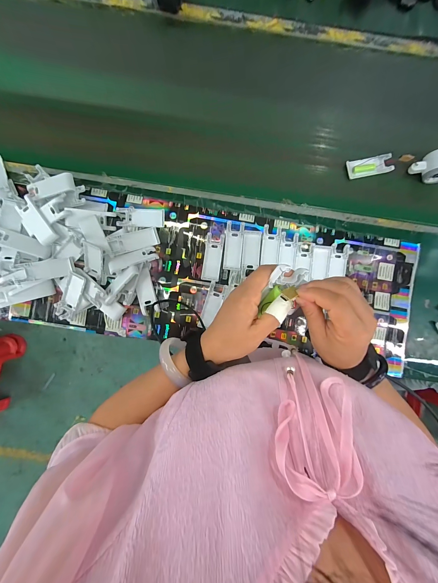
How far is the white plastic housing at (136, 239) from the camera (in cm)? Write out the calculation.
Edges: (108, 244), (158, 235)
Physical size ≈ 11.0 cm
Apparent size = √((158 - 108)² + (244 - 235)²) = 51 px
Focal length ≈ 240 px
Depth = focal length × physical size / apparent size = 240 × 11.0 / 51 = 51.8 cm
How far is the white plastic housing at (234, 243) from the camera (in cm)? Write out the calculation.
Edges: (235, 222), (231, 270)
Physical size ≈ 10.8 cm
Apparent size = √((235 - 231)² + (270 - 222)²) = 48 px
Depth = focal length × physical size / apparent size = 240 × 10.8 / 48 = 54.0 cm
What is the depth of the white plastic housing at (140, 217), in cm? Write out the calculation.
Edges: (121, 210), (164, 213)
Physical size ≈ 9.7 cm
Apparent size = √((164 - 121)² + (213 - 210)²) = 43 px
Depth = focal length × physical size / apparent size = 240 × 9.7 / 43 = 54.1 cm
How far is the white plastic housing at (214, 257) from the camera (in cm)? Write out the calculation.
Edges: (220, 234), (213, 281)
Physical size ≈ 10.7 cm
Apparent size = √((220 - 213)² + (281 - 234)²) = 48 px
Depth = focal length × physical size / apparent size = 240 × 10.7 / 48 = 53.5 cm
